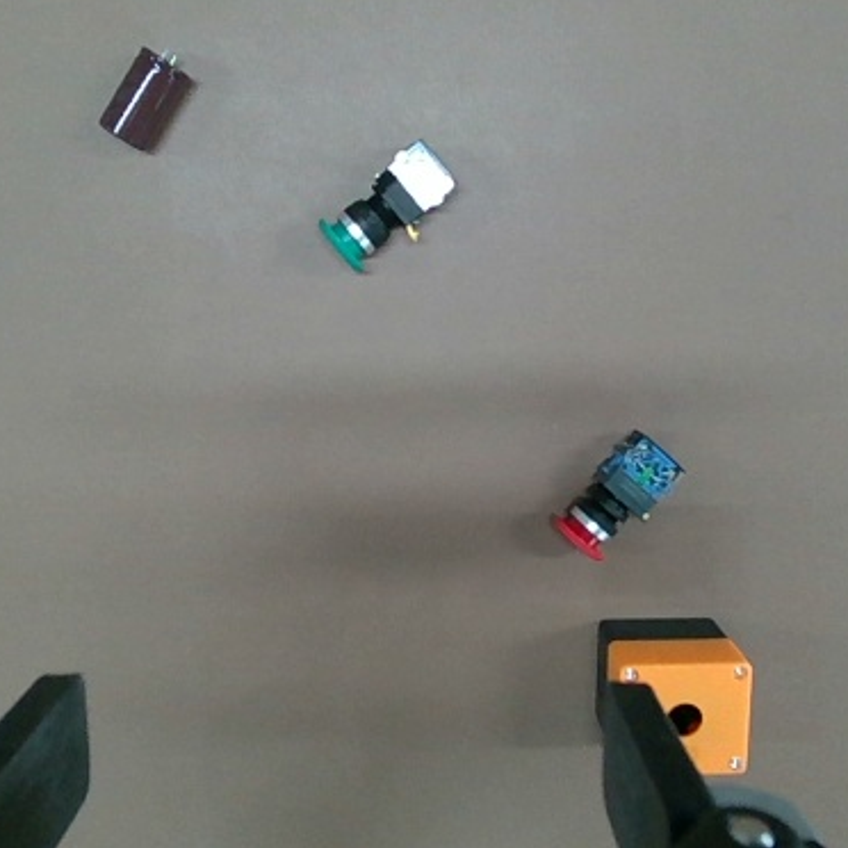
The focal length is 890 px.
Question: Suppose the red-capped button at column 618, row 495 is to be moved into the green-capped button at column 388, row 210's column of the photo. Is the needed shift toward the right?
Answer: No

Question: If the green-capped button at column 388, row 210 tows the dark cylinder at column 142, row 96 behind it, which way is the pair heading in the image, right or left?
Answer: Right

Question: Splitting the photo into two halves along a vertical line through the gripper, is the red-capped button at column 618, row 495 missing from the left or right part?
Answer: Left

